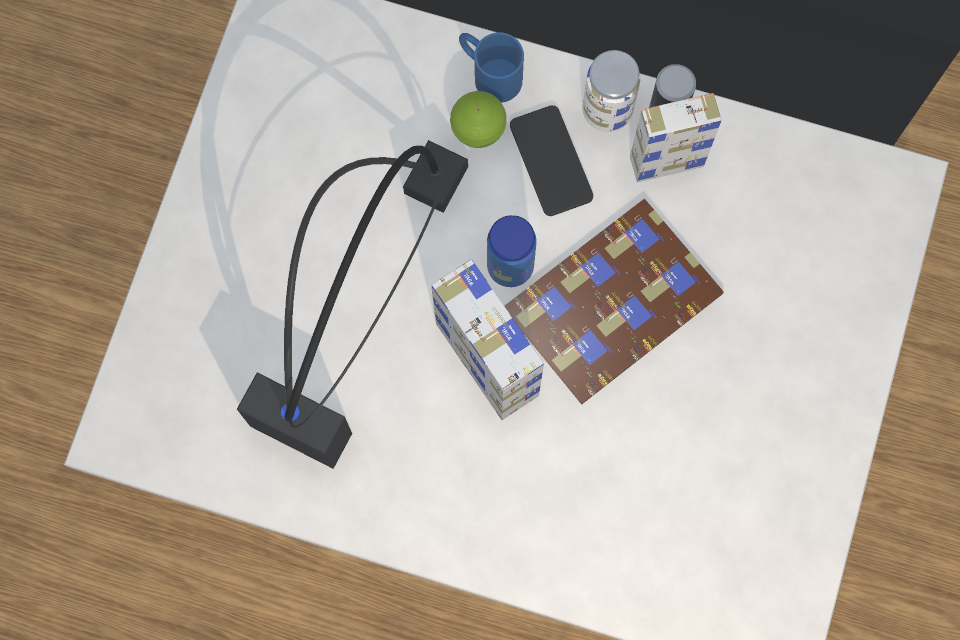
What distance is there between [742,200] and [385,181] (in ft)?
1.770

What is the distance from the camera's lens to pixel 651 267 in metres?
2.286

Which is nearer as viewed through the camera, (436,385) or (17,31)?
(436,385)

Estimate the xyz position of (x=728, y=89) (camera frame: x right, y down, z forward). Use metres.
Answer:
(0.445, -0.413, 3.004)

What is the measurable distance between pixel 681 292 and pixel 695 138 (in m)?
0.216

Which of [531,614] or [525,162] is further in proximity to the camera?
[531,614]

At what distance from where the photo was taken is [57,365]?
295.1cm

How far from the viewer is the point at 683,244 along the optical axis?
7.524 ft

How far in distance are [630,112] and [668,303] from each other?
0.269 metres

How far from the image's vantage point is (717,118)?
215.2 cm

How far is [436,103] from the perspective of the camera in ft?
7.730

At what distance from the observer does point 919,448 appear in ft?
9.546

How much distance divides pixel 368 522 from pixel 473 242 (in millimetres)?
409

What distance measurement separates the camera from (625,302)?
7.461 ft

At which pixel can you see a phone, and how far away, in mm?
(551,160), 2327 mm

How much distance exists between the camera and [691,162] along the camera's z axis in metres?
2.297

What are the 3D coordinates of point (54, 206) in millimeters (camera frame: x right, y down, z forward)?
(-767, -204, 3021)

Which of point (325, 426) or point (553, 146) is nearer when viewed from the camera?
point (325, 426)
